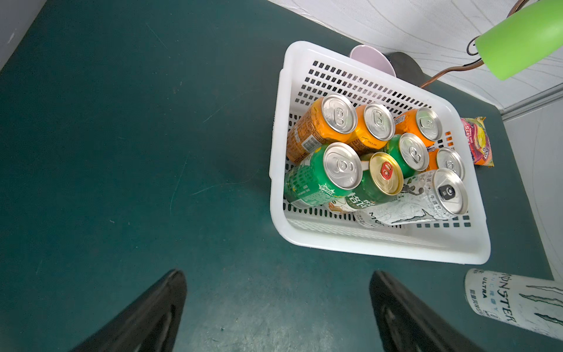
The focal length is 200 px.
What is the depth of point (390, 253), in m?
0.232
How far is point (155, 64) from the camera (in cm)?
31.3
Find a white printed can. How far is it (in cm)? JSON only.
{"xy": [509, 292], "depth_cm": 31.4}
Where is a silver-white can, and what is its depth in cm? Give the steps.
Position in the image: (431, 198)
Endpoints: (405, 180), (414, 222)
Apparent size = √((414 − 405)² + (222 − 180)²) = 43 px
Real size ≈ 5.3 cm
Depth = focal length × real size / apparent size = 200 × 5.3 / 43 = 24.7 cm
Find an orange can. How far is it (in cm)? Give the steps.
Position in the image: (419, 121)
Endpoints: (400, 115), (441, 134)
Apparent size = √((441 − 400)² + (134 − 115)²) = 45 px
Real size ≈ 6.7 cm
Depth = focal length × real size / apparent size = 200 × 6.7 / 45 = 29.8 cm
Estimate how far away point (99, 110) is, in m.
0.269
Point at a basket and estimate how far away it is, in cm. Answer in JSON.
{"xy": [317, 72], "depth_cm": 32.1}
